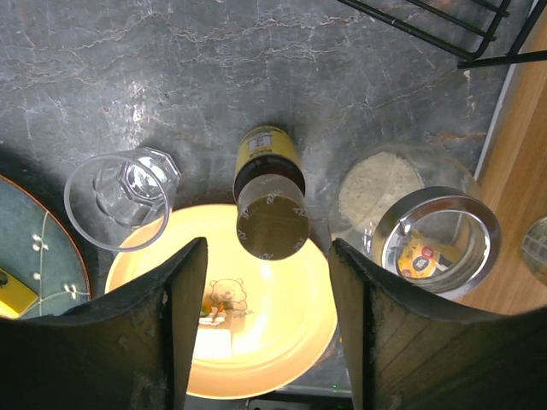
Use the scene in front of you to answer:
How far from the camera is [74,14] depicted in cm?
23.1

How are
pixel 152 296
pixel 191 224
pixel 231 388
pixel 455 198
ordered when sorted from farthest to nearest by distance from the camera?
1. pixel 231 388
2. pixel 191 224
3. pixel 455 198
4. pixel 152 296

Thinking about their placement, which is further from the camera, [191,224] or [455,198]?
[191,224]

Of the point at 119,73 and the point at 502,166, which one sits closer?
the point at 119,73

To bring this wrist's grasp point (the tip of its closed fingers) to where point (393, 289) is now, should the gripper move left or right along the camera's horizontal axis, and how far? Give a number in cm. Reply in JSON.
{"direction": "right", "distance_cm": 3.4}

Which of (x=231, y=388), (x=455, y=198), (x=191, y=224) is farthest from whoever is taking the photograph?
(x=231, y=388)

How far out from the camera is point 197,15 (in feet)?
0.77

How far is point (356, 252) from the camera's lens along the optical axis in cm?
12.4

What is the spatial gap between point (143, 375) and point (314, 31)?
0.789 feet

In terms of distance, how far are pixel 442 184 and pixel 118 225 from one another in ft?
0.80

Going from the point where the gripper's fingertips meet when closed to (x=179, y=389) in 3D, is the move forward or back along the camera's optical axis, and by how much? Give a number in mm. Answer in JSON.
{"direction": "back", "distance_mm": 43}

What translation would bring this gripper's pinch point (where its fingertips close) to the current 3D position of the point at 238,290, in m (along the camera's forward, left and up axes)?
(0.157, 0.028, -0.060)

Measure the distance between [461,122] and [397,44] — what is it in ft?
0.27

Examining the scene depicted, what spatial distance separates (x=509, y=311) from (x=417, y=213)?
22.8 centimetres

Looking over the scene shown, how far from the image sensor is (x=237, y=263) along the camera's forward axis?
0.30m

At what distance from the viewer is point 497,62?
0.21 m

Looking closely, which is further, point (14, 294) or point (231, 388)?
point (231, 388)

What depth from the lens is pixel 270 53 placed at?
0.24 metres

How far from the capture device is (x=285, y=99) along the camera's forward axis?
0.838ft

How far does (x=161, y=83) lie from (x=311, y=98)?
11.4 centimetres

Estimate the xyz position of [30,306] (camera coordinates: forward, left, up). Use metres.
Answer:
(0.285, 0.209, -0.087)

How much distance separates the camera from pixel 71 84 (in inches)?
9.68

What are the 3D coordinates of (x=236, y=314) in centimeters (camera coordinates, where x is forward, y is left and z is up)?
(31.4, 3.4, -10.3)

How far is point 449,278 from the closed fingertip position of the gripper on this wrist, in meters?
0.12

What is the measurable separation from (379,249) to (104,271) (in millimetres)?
240

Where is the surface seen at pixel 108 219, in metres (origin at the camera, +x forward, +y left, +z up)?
(0.272, 0.134, -0.012)

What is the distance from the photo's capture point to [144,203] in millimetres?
276
